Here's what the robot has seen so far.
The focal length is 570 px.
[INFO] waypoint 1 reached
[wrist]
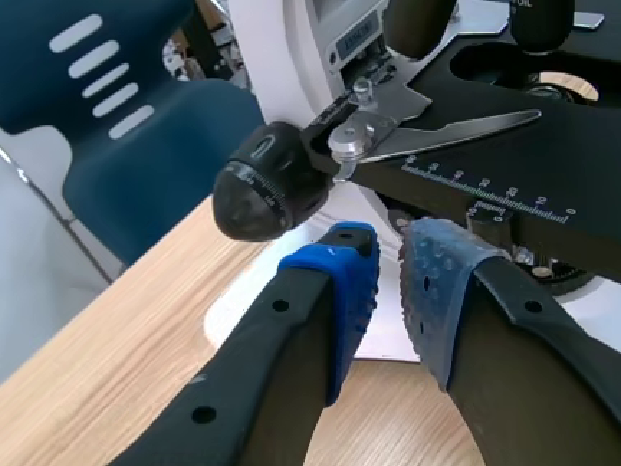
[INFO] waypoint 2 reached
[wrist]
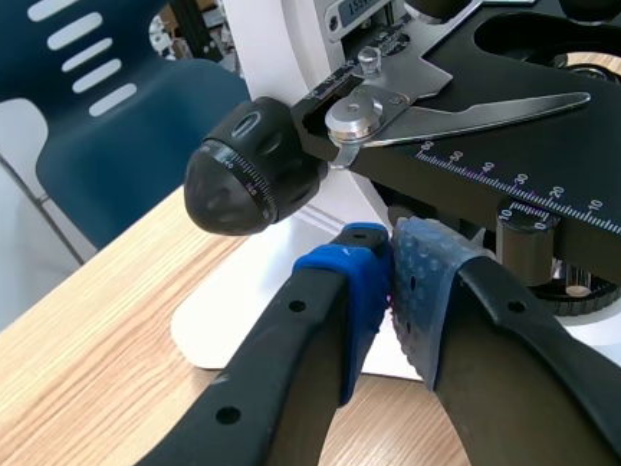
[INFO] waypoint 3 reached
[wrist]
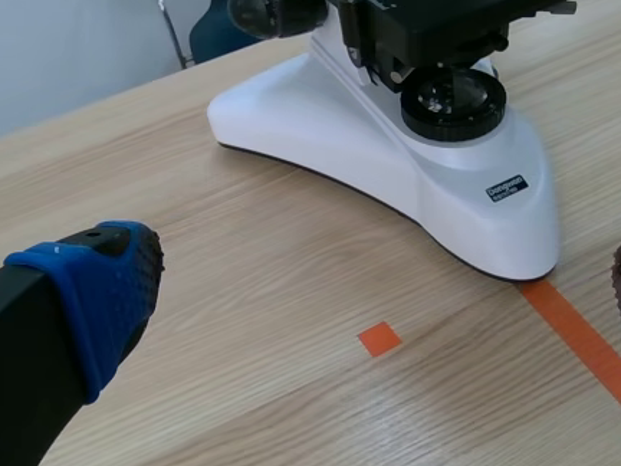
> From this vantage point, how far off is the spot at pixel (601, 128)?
42.8 centimetres
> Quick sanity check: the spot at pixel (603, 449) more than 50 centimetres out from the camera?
No
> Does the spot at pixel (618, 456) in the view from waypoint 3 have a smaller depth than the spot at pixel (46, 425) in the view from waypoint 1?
Yes
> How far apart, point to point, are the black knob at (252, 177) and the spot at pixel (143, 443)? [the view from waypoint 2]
18.0 centimetres
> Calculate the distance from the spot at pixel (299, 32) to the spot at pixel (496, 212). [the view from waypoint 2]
11.7 centimetres
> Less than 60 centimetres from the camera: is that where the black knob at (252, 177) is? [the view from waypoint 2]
Yes
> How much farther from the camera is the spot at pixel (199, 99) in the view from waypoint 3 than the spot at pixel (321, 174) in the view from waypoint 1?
25.9 centimetres
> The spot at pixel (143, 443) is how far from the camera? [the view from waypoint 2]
32.3 centimetres
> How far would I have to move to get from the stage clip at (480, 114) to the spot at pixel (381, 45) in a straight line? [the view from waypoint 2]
5.6 centimetres
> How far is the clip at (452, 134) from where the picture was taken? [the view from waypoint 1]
20.3 centimetres
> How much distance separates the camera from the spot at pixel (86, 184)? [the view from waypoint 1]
117.9 centimetres
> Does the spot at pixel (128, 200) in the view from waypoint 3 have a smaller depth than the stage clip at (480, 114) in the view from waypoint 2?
No
